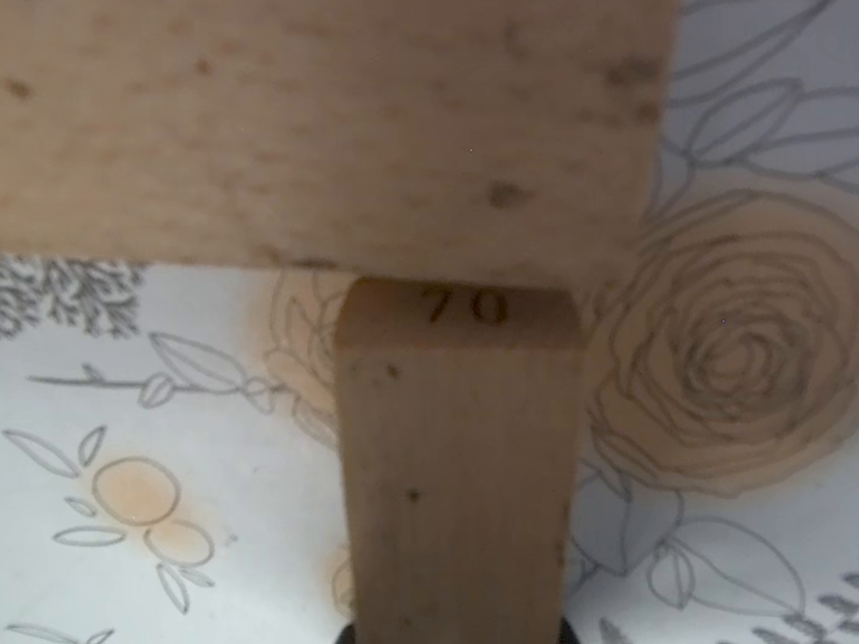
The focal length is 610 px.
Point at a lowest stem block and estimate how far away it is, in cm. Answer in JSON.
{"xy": [436, 593], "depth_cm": 7.4}
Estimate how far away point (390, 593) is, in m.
0.075
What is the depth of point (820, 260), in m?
0.068
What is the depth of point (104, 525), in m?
0.092
